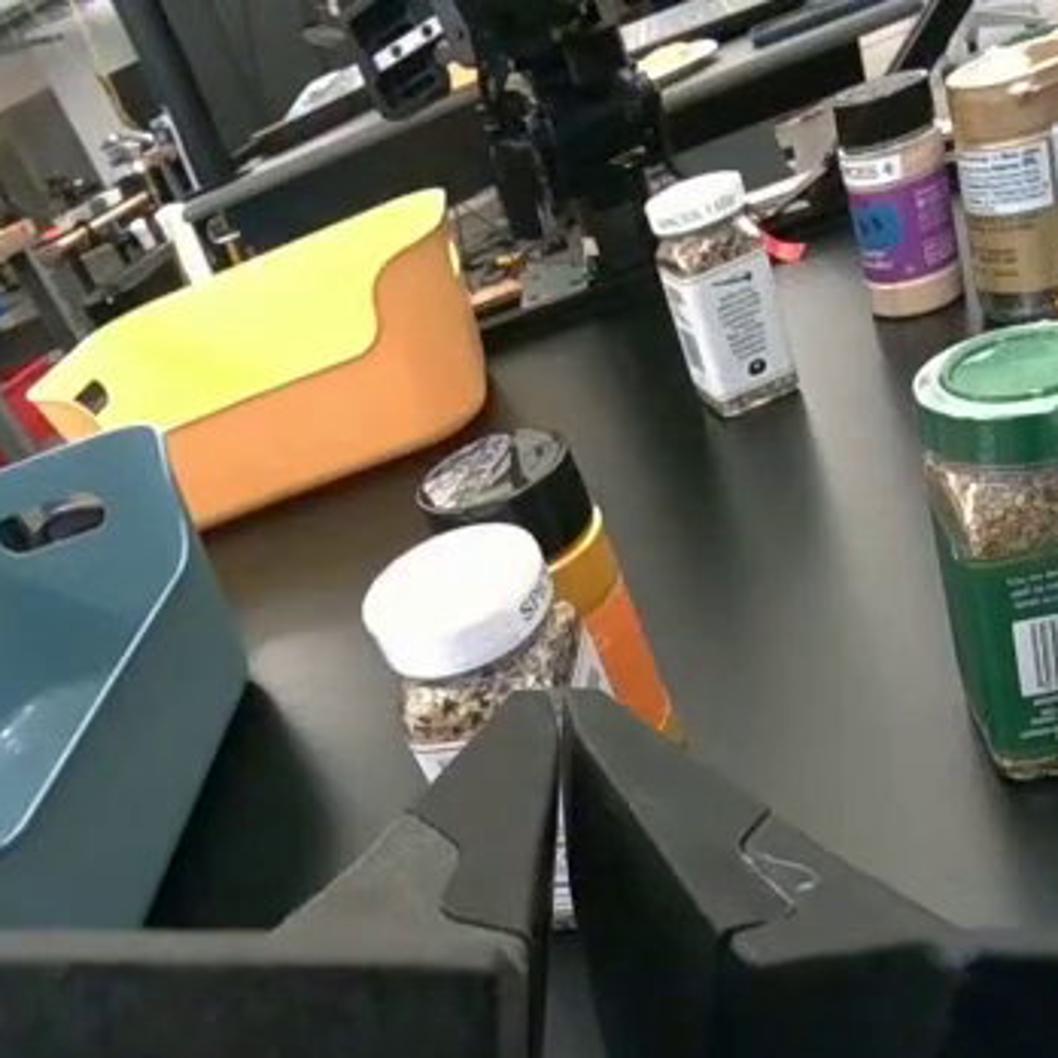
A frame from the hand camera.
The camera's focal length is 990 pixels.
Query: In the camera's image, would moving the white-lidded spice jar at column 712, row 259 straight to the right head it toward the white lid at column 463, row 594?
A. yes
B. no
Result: B.
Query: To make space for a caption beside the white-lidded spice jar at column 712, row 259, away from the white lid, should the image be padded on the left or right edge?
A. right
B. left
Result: A.
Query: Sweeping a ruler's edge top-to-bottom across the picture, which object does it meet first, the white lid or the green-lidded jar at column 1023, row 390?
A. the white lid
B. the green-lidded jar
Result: B.
